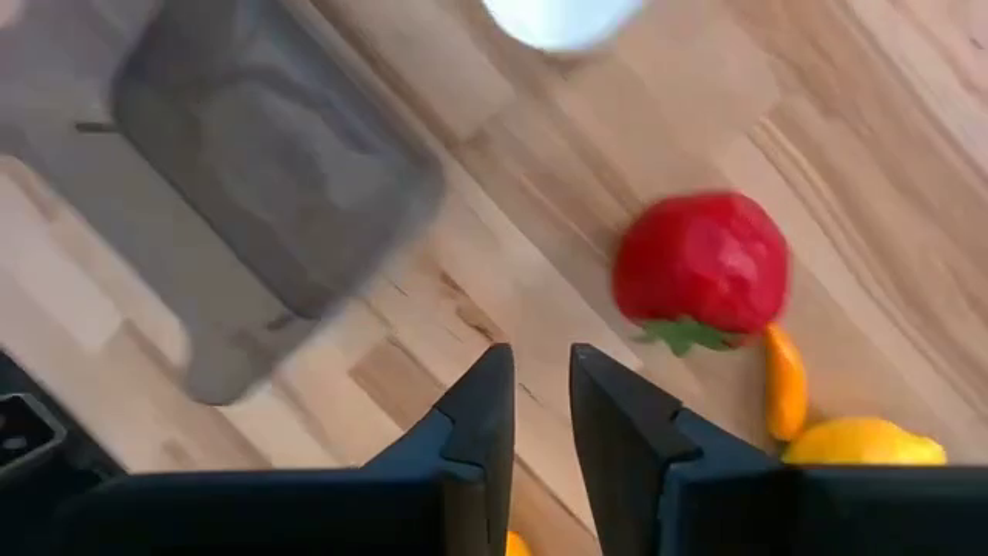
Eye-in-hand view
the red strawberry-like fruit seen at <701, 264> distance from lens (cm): 17.6
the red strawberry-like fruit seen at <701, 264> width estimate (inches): 2.6
